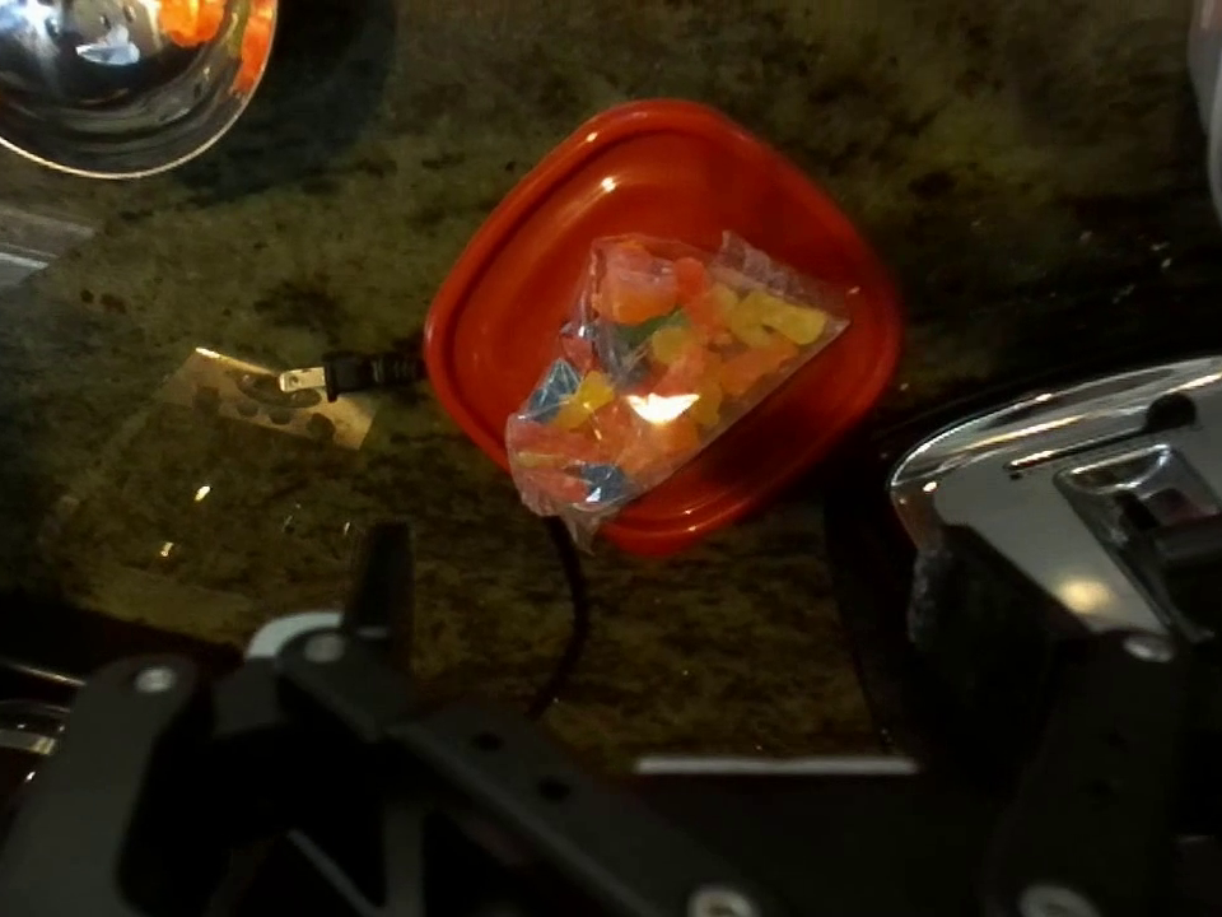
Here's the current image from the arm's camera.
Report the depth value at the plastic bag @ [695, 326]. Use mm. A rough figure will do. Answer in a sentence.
In this image, the depth of the plastic bag @ [695, 326] is roughly 314 mm.
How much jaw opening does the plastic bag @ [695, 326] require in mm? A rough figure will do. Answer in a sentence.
Width-wise, the plastic bag @ [695, 326] comes in at 72 mm.
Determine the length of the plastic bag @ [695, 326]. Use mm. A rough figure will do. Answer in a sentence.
Based on the photo, the length of the plastic bag @ [695, 326] is estimated at 114 mm.
